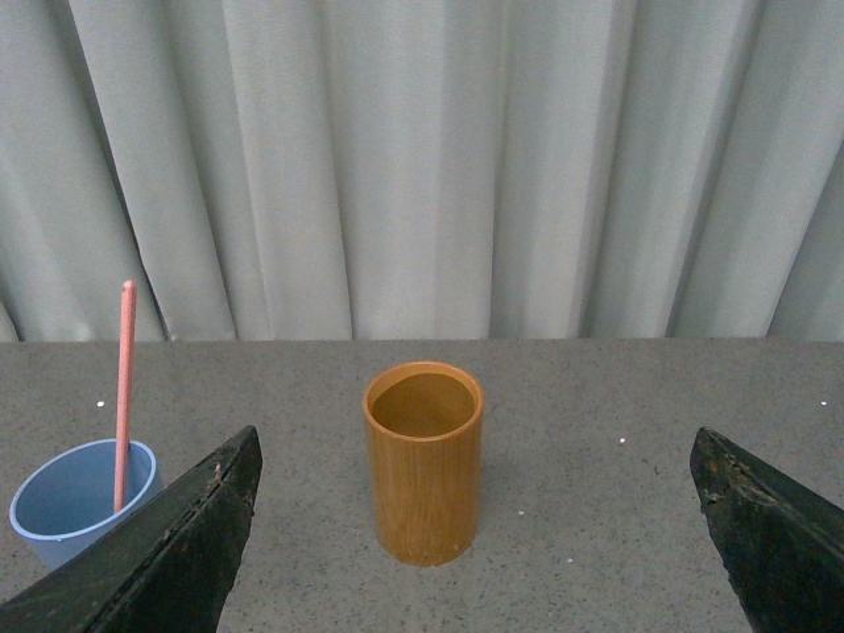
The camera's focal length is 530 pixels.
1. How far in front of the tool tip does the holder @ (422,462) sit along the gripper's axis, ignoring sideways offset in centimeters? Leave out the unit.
16.5
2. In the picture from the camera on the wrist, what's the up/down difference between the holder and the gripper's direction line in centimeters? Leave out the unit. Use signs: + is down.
+17.0
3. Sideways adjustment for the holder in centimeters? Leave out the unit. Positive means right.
-0.9
